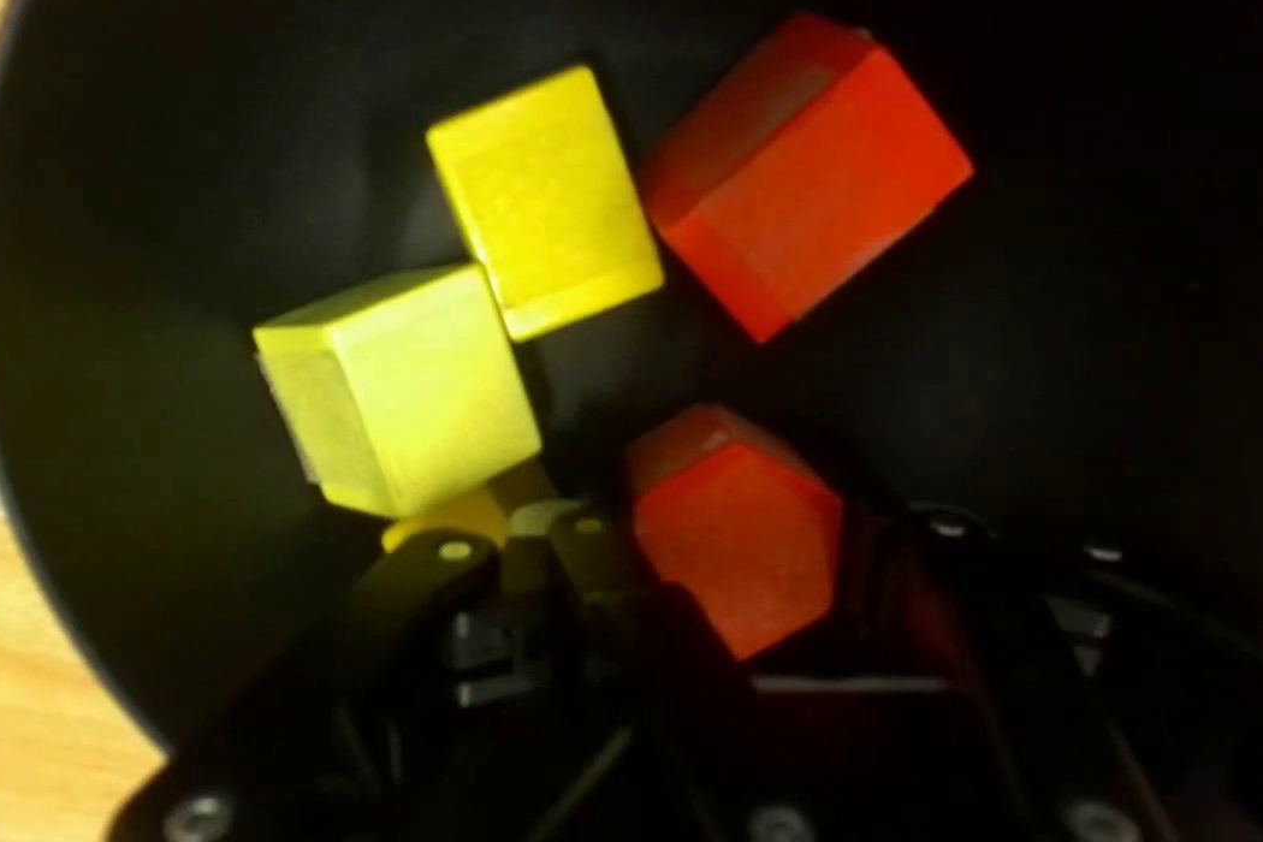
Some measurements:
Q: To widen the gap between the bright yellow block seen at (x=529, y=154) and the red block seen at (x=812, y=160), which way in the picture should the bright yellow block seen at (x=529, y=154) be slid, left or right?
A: left
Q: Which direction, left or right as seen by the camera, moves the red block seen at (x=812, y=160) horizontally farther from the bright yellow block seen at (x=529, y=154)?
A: right
